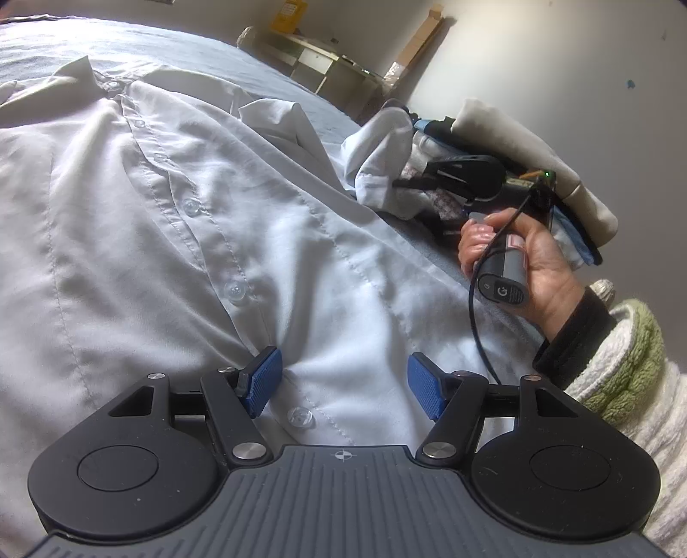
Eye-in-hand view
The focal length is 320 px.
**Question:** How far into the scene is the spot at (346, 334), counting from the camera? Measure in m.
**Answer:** I'd estimate 0.184 m.

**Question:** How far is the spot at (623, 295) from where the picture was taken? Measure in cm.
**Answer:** Looks like 115.3 cm.

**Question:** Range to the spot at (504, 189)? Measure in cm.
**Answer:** 28.8 cm or so.

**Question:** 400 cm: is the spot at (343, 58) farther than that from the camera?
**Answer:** No

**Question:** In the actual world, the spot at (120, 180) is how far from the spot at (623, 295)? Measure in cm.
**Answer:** Somewhere around 181.2 cm.

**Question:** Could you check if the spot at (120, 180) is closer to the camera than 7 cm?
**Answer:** No

